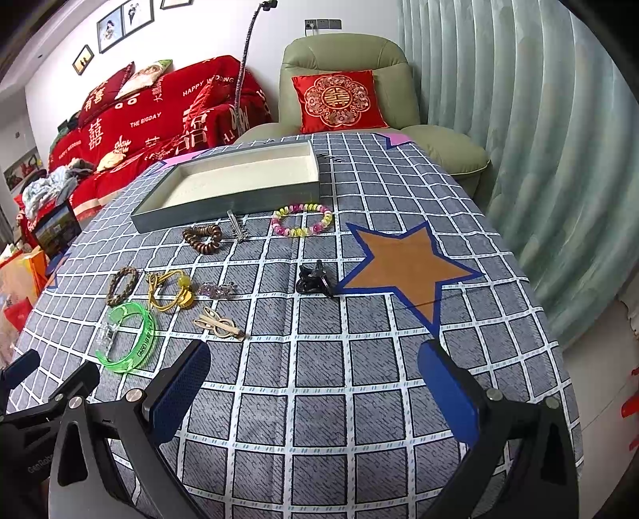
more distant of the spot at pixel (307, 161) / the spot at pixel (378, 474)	The spot at pixel (307, 161)
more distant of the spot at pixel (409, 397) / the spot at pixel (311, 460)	The spot at pixel (409, 397)
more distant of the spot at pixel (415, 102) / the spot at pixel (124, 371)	The spot at pixel (415, 102)
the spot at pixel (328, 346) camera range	7 inches
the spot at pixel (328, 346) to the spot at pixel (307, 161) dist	14 inches
